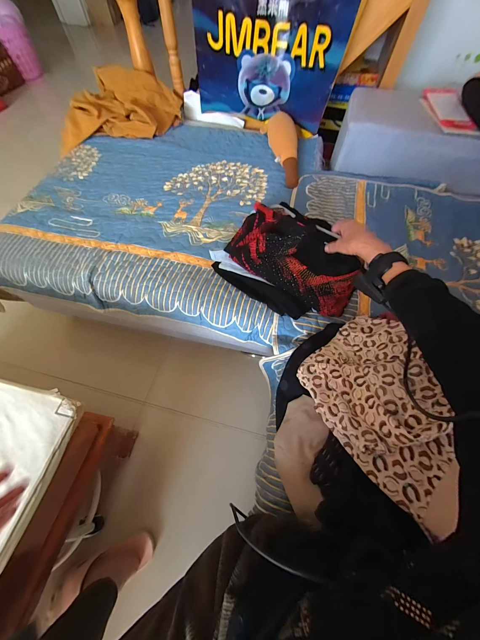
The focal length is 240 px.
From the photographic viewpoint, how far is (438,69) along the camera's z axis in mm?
1019

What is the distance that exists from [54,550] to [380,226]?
108.6 centimetres

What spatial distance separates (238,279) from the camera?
58.6cm

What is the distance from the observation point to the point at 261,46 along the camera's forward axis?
677mm

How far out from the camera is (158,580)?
1.999 ft

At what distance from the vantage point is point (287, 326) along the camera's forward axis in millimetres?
562

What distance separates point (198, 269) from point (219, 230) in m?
0.151

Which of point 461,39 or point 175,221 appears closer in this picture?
point 175,221

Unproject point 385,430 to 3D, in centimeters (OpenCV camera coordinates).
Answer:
(20.6, 15.7, 34.2)

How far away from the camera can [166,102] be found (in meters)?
0.907

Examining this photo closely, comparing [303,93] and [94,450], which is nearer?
[94,450]

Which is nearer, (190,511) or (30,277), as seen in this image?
(30,277)

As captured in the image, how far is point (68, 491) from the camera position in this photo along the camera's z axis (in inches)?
18.68

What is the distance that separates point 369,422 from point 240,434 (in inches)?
21.99

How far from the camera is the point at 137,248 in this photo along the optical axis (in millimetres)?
656

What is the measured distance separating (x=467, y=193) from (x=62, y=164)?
1.397 m

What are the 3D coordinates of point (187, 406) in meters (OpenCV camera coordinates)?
(-0.186, 0.307, 0.855)

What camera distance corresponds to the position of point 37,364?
2.962 feet

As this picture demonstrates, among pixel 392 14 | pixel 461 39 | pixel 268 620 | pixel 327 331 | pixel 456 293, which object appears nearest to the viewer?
pixel 268 620

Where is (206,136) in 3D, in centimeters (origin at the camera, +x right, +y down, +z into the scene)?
(-12.9, -69.8, 91.9)

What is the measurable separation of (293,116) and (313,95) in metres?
0.075

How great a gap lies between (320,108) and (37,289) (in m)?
1.058

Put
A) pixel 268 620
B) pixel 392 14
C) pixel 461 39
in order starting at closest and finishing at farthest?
1. pixel 268 620
2. pixel 392 14
3. pixel 461 39
